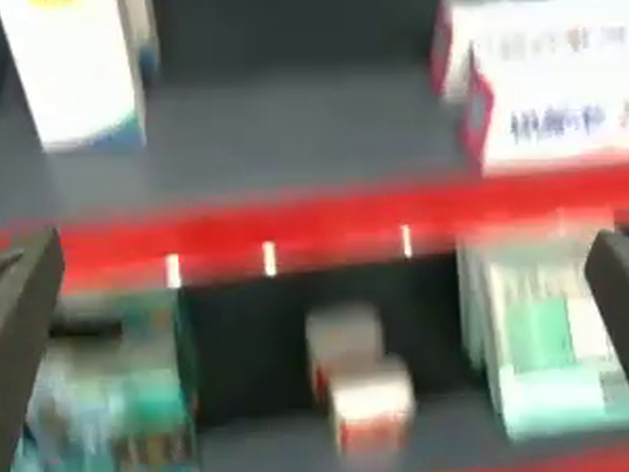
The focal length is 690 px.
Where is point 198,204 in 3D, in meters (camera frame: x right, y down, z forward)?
(-0.070, -0.019, 0.413)

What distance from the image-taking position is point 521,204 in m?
0.45

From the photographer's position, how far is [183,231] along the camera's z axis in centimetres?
41.1

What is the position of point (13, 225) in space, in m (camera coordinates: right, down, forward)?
(-0.177, -0.006, 0.395)

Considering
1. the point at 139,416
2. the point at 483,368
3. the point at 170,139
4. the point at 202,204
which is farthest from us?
the point at 483,368

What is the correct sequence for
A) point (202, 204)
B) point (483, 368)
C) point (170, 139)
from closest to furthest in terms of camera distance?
point (202, 204) < point (170, 139) < point (483, 368)

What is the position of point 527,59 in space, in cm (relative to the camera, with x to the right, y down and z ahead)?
(13.2, -10.9, 44.0)

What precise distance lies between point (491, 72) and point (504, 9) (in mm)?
80

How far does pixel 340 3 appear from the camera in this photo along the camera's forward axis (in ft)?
2.07

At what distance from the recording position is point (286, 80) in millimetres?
527

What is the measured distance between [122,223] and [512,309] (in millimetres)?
507

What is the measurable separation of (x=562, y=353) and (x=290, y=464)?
0.33 metres

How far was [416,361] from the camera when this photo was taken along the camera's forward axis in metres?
0.83

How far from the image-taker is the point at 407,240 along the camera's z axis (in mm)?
445

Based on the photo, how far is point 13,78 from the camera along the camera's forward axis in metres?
0.52

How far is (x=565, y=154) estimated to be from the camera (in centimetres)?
44.6

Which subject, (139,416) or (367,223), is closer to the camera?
(367,223)

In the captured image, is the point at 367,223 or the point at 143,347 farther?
the point at 143,347

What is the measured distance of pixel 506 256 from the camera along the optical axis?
788mm

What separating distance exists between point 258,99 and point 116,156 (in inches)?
4.56

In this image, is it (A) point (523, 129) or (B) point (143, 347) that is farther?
(B) point (143, 347)

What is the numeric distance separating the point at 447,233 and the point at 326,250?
8.1cm
